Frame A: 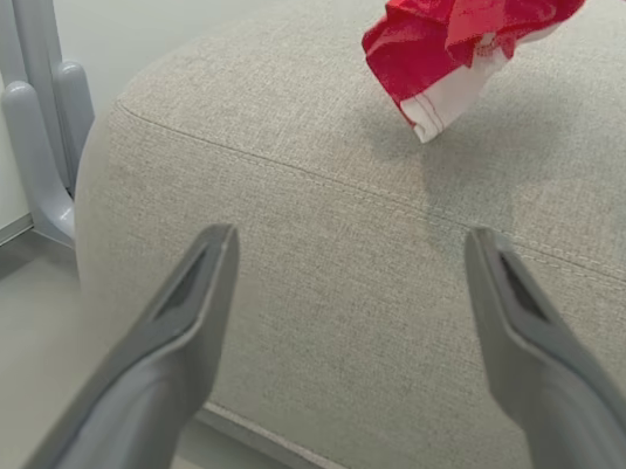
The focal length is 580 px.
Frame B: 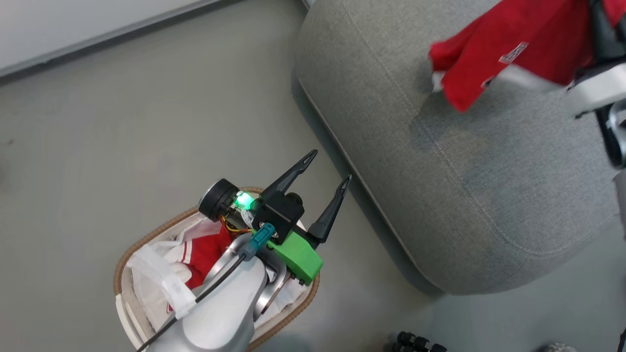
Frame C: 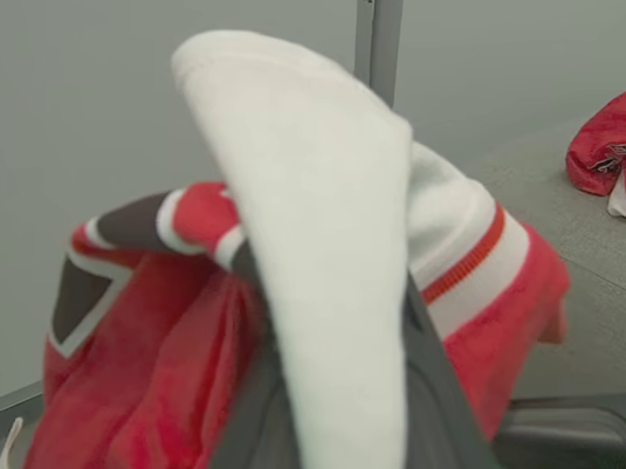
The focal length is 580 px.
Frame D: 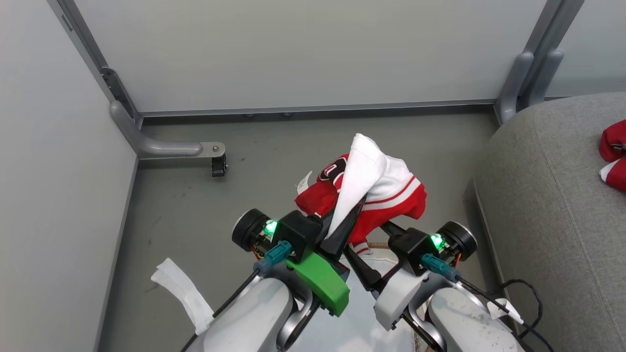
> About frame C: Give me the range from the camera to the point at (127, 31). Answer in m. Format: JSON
{"value_m": 0.570}
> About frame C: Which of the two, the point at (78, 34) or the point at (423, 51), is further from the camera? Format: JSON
{"value": "point at (423, 51)"}
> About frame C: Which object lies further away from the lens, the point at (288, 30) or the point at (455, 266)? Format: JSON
{"value": "point at (288, 30)"}
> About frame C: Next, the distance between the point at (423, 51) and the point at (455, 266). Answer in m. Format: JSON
{"value_m": 0.789}
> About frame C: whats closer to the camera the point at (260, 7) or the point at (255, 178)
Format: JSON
{"value": "point at (255, 178)"}
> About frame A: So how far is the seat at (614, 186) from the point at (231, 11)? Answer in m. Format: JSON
{"value_m": 0.747}
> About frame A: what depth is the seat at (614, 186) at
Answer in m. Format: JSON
{"value_m": 0.309}
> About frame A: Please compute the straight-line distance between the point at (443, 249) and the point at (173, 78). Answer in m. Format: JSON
{"value_m": 0.229}
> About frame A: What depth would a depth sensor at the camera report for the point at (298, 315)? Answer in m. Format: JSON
{"value_m": 0.352}
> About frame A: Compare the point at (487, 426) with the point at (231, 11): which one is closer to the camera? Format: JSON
{"value": "point at (487, 426)"}
